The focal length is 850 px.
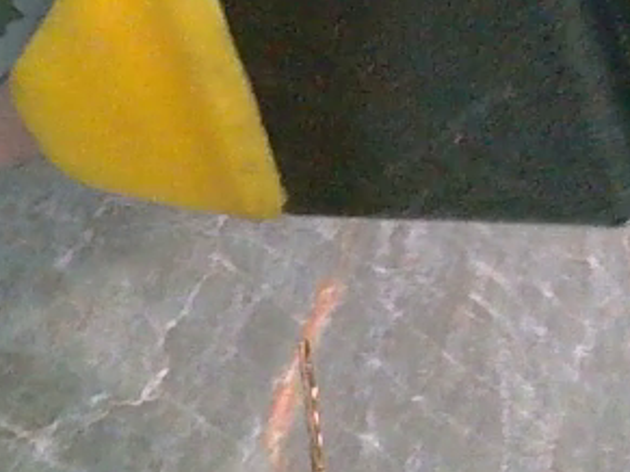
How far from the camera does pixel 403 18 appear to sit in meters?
0.078

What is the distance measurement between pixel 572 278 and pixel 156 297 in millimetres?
159

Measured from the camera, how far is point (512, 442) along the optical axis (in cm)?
23.0

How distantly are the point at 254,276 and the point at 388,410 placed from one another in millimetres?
47

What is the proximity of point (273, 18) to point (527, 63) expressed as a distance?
0.079 feet

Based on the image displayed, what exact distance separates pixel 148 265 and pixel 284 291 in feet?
0.118

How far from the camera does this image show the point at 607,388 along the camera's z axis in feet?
0.882

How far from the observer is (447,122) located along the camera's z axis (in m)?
0.079

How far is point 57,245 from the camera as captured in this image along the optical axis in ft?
0.573

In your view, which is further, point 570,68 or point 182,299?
point 182,299

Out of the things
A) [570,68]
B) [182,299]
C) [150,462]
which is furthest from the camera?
[182,299]

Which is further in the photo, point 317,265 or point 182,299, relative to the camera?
point 317,265

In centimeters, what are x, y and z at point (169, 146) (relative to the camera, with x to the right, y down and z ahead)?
(-1.6, -1.0, 9.2)

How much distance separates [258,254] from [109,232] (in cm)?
3.9

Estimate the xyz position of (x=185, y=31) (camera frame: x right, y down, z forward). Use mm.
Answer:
(-13, -20, 84)

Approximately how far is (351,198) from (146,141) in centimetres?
2.5

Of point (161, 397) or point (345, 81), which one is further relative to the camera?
point (161, 397)

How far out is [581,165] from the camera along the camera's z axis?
0.250 feet

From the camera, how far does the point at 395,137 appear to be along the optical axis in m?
0.081

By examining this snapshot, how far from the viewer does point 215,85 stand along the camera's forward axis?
0.279ft

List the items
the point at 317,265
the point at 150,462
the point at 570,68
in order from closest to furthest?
the point at 570,68 → the point at 150,462 → the point at 317,265

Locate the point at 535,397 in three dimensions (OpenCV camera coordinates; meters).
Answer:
(0.064, 0.047, 0.244)

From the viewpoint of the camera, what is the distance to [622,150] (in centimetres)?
7.5
